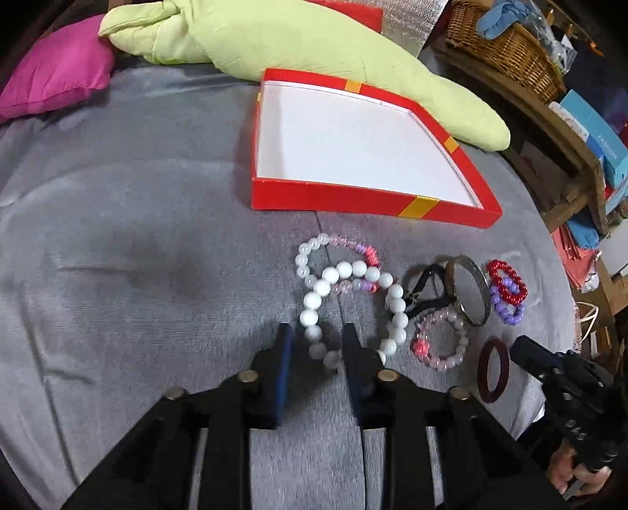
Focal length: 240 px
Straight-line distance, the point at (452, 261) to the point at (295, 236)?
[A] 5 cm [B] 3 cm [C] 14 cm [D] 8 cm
[C]
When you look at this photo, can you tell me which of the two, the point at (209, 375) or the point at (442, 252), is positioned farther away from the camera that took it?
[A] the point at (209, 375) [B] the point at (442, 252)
[B]
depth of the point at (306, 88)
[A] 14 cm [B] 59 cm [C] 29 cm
[C]
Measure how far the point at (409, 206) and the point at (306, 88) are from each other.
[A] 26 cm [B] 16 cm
[A]
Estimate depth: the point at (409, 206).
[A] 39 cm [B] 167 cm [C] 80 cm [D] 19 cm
[D]
